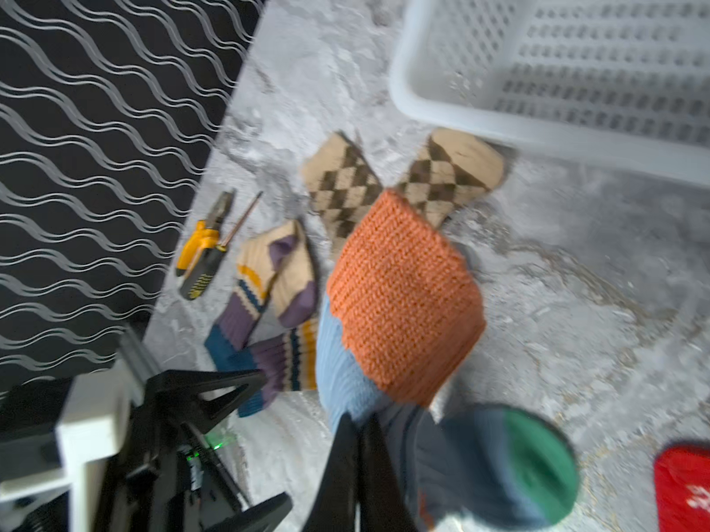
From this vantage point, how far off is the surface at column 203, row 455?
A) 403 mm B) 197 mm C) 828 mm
A)
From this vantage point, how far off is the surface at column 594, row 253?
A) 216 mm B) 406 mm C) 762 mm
A)
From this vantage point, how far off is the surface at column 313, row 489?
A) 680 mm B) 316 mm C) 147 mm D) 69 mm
B)
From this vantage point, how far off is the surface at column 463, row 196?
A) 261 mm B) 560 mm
A)
